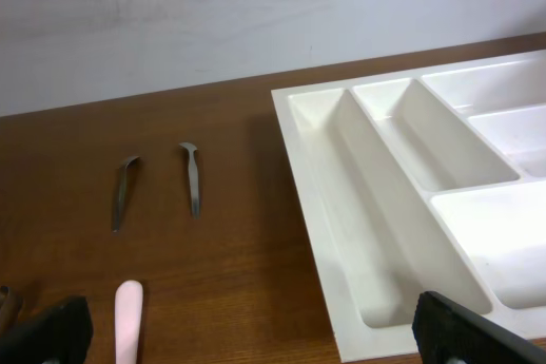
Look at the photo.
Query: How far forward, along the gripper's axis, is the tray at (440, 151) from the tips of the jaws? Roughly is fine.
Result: 0.27 metres
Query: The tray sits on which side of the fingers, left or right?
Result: right
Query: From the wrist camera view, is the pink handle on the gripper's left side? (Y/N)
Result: Y
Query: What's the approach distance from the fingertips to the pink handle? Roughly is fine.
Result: 0.14 metres
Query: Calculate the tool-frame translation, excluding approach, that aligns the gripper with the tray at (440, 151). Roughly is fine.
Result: right: 0.19 metres, down: 0.05 metres
